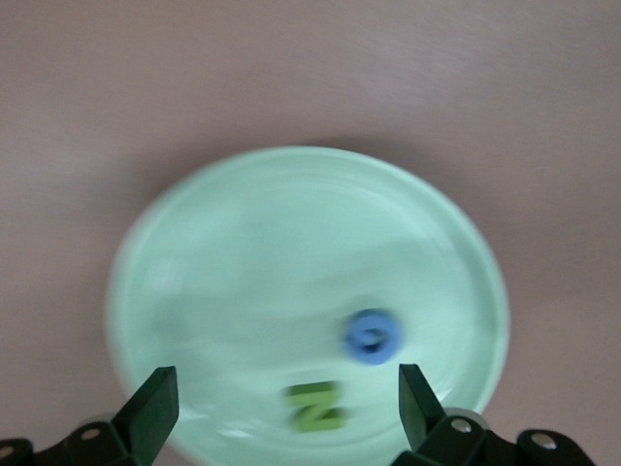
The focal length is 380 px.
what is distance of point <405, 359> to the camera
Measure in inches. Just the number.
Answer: 8
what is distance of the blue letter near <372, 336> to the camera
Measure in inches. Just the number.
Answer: 8
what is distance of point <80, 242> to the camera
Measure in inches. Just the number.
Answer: 8
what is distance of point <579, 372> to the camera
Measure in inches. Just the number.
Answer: 8
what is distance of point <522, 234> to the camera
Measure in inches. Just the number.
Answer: 8
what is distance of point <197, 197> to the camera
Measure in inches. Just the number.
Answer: 7
